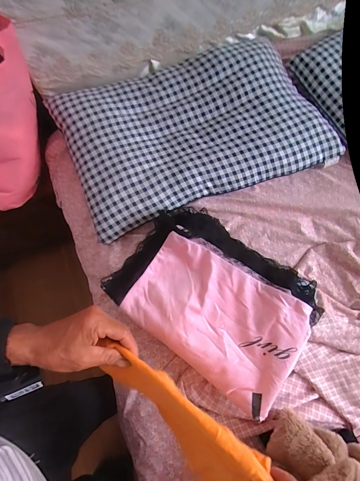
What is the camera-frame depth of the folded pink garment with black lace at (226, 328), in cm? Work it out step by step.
Edges: (144, 239), (295, 365)
Actual span across the line of sight ≈ 42.6 cm
Span in the image = sqrt((295 - 144)^2 + (365 - 239)^2) = 197 px
Focal length ≈ 280 px
Depth = focal length * actual span / span in the image = 280 * 42.6 / 197 = 60.5 cm
